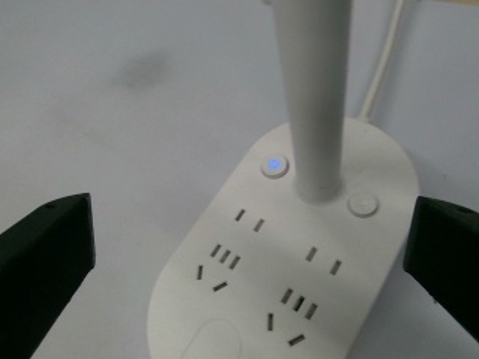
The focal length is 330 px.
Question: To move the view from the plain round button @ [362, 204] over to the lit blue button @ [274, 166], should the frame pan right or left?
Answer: Left

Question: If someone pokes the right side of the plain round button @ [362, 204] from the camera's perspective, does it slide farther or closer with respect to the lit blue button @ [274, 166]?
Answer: Closer

